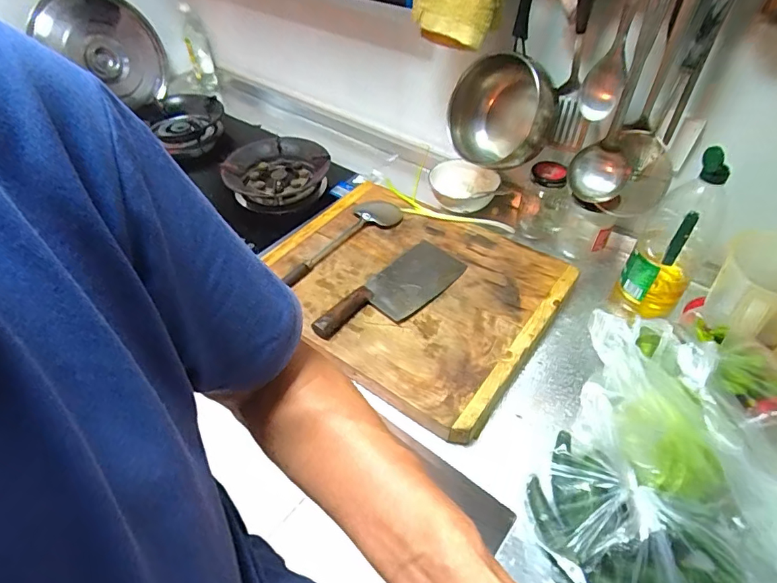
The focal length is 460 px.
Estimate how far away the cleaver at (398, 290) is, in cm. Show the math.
Endpoints: (325, 339), (446, 252)
Real size ~ 25.3 cm
Size in the image = sqrt((446 - 325)**2 + (339 - 252)**2) = 149 px
Depth = focal length * real size / size in the image = 460 * 25.3 / 149 = 78.1 cm
